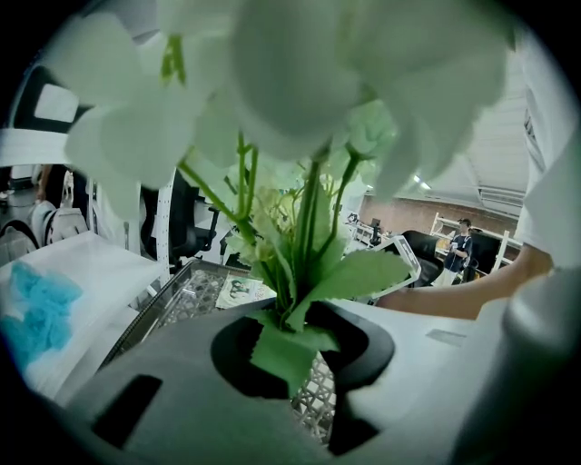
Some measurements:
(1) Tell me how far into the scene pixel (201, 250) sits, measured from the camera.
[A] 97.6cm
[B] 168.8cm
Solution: A
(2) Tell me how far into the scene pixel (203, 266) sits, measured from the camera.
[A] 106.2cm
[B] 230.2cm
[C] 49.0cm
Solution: C
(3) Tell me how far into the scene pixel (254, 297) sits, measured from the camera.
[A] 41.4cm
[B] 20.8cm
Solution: A
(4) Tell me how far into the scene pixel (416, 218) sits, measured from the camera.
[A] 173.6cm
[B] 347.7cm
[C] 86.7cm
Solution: B
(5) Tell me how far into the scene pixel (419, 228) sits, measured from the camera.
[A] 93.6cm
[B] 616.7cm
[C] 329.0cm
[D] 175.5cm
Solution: C
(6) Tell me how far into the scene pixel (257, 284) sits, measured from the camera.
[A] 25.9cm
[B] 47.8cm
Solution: B
